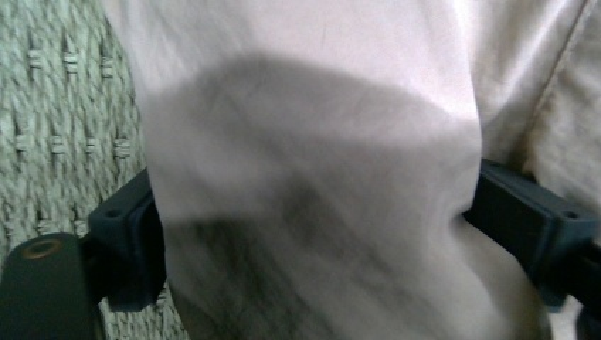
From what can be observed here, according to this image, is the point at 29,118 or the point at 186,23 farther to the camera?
the point at 29,118

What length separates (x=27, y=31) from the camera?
0.289ft

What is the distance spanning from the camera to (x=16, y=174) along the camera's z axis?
9.2cm

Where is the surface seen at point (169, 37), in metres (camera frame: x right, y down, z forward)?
(-0.031, -0.031, 0.072)

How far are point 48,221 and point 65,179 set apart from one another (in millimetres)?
14

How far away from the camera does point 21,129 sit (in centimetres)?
9.1

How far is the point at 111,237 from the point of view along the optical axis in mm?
66

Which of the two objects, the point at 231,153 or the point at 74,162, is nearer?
the point at 231,153

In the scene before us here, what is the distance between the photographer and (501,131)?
0.094 meters

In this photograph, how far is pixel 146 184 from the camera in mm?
78

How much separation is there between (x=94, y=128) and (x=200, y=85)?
1.91 inches

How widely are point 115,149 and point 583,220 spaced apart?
0.415 feet

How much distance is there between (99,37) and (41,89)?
2.3 cm

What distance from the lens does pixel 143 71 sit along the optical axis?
7.4 cm

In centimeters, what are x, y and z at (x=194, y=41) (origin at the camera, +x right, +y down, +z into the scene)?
(-2.4, -3.0, 7.1)

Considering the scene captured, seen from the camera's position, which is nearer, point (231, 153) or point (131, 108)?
point (231, 153)

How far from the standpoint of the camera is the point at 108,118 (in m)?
0.096
